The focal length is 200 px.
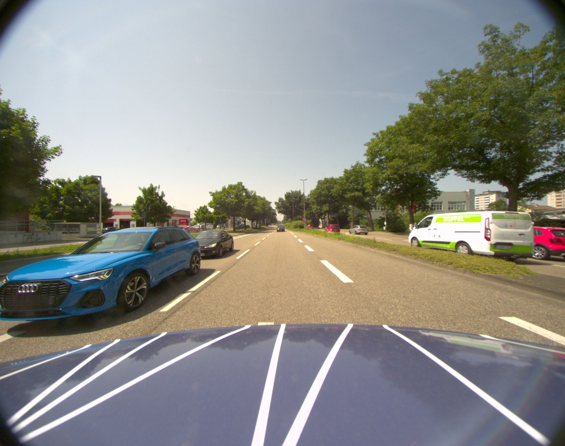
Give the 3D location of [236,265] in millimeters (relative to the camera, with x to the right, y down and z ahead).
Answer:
(-2039, 1712, 8530)

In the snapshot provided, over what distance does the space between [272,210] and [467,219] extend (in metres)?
68.2

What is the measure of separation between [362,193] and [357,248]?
97.1 feet

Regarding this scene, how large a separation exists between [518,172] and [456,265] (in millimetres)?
15583

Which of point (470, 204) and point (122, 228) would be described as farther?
point (470, 204)

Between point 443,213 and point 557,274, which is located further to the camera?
point 443,213

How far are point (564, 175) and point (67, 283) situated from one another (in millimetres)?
24913

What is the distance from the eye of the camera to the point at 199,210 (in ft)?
183

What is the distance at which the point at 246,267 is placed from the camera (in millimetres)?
7849

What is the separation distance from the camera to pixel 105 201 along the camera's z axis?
100ft

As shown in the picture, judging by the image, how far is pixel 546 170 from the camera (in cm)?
1380

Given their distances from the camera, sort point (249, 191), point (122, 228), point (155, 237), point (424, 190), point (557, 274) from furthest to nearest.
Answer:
point (122, 228), point (249, 191), point (424, 190), point (557, 274), point (155, 237)

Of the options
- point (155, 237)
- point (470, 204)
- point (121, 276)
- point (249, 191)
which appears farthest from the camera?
point (470, 204)

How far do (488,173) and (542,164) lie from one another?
3.26 meters

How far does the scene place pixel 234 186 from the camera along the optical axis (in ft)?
132

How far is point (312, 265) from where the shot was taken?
26.3ft

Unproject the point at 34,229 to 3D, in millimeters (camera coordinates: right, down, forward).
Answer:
(-27314, 448, 21732)

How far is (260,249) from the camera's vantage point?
45.2ft

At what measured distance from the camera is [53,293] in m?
2.89

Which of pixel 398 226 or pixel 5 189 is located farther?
pixel 398 226

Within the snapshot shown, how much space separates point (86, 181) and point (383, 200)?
150 feet

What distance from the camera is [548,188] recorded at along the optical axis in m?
14.5

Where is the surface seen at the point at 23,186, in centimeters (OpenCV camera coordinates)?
(-1335, -200, 1020)
